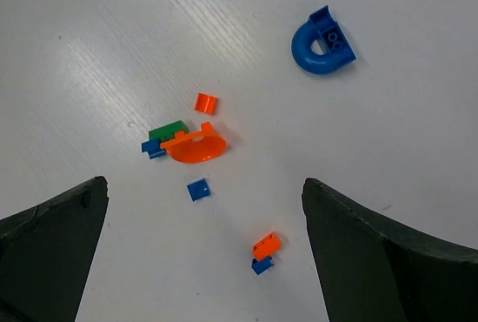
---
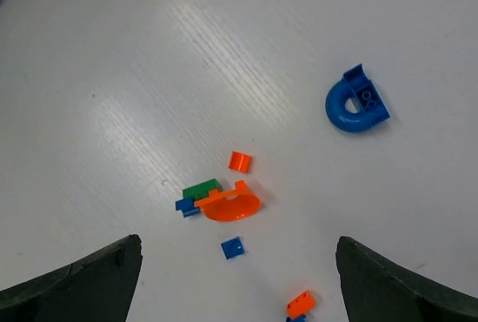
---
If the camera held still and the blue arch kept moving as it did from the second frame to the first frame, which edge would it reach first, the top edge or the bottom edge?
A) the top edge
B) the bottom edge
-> A
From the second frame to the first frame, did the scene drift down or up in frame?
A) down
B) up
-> B
